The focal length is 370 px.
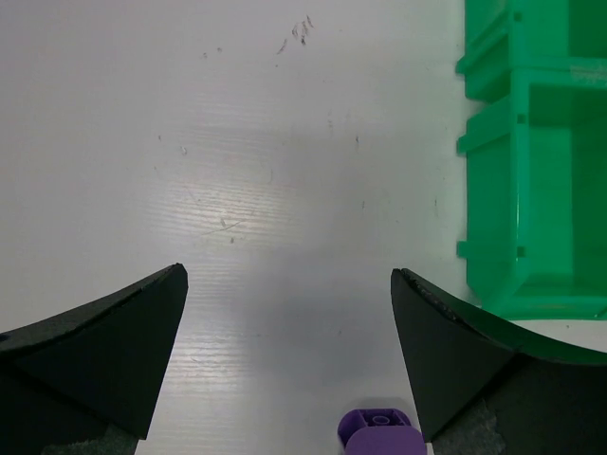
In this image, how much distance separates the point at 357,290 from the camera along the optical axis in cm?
31.0

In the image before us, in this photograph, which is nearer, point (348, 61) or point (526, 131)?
point (526, 131)

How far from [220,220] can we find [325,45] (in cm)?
17.4

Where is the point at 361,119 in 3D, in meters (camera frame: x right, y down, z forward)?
(0.051, -0.094, 0.316)

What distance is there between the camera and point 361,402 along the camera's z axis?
0.307m

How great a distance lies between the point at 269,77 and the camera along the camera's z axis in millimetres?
309

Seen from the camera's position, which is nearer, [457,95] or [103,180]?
[103,180]

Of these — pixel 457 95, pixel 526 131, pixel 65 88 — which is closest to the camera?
pixel 526 131

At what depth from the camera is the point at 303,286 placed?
30.6 cm

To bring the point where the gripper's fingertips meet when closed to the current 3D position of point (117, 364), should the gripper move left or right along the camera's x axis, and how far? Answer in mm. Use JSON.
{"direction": "left", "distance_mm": 42}

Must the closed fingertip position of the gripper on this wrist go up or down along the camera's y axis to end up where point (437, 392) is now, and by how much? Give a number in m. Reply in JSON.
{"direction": "down", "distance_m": 0.027}

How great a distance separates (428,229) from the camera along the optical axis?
0.318 metres

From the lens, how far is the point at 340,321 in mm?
308

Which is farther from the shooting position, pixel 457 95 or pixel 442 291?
pixel 457 95

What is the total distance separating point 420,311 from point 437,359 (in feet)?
0.058

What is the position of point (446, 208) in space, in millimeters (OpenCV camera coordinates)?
(125, -19, 321)

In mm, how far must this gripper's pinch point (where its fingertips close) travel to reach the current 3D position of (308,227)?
160

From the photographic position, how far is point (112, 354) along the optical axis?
9.3 cm

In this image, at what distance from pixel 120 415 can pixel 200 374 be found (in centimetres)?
21.0

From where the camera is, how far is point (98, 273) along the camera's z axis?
291mm

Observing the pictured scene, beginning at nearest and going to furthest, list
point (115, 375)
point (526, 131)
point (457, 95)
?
point (115, 375) < point (526, 131) < point (457, 95)

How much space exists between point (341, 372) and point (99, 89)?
11.93 inches

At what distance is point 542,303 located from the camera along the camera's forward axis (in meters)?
0.278

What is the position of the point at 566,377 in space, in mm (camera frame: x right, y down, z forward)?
(37, 21, 52)

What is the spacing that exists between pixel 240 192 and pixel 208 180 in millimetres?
28

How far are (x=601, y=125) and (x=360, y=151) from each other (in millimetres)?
198

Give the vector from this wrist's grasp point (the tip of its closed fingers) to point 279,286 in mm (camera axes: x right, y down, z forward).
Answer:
(-13, 29, 155)
